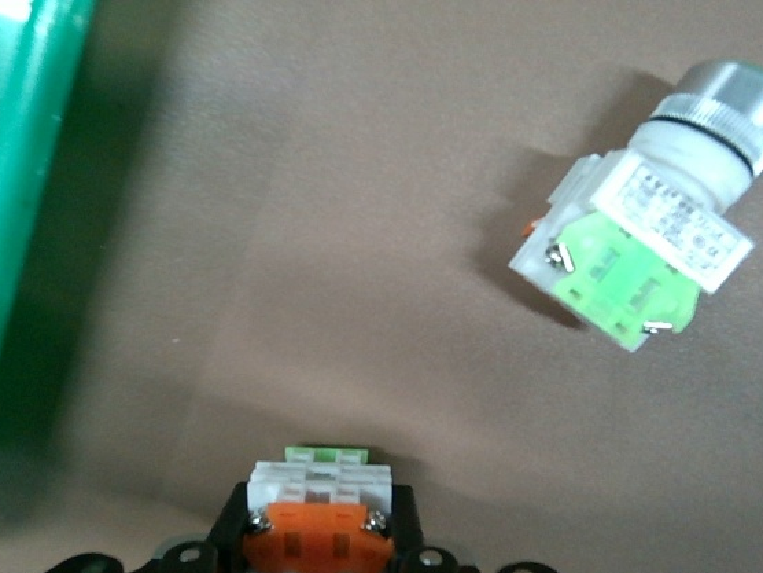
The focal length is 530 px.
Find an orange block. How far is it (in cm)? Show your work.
Position in the image: (314, 539)
Endpoints: (243, 539), (390, 539)
Apparent size = 390 − 243 = 147 px
Physical size ≈ 3.6 cm
Depth = focal length × physical size / apparent size = 530 × 3.6 / 147 = 13.0 cm
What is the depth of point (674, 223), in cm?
11.5
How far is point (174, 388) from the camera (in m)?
0.157
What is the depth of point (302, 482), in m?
0.137
